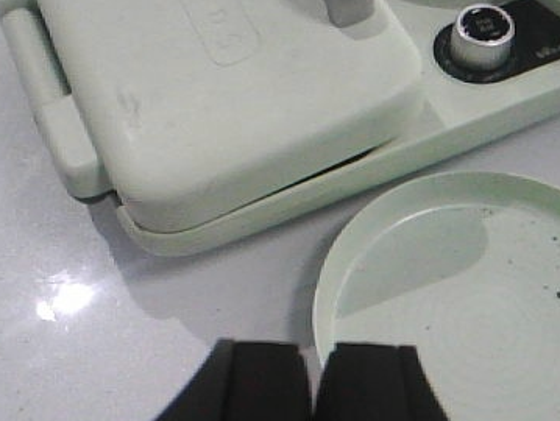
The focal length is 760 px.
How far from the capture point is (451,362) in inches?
15.45

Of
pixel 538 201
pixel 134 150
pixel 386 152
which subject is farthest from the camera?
pixel 538 201

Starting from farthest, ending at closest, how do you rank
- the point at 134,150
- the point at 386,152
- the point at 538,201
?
the point at 538,201 → the point at 386,152 → the point at 134,150

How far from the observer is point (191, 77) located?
381 mm

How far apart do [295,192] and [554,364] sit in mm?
161

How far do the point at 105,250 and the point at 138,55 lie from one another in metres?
0.119

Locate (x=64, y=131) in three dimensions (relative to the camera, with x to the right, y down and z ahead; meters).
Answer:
(-0.106, -0.039, 0.387)

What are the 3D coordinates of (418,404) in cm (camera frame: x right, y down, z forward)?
(1.8, 2.5, 9.8)

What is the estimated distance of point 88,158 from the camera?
0.378 m

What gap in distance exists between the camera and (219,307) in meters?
0.423

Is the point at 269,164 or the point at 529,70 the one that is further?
the point at 529,70

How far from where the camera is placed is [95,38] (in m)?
0.400

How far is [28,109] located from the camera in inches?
19.92

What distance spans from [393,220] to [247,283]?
0.091 metres

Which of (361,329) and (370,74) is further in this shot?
(361,329)

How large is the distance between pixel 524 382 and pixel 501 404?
0.69 inches

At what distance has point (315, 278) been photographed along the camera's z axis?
42.9cm

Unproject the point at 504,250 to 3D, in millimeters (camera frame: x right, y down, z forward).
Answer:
(127, 22, 426)

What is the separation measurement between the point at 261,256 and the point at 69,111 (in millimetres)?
130

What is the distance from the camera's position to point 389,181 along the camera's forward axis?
0.454 metres

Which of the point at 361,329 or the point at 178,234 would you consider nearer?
the point at 178,234

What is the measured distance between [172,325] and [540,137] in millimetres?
252

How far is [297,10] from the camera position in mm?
392
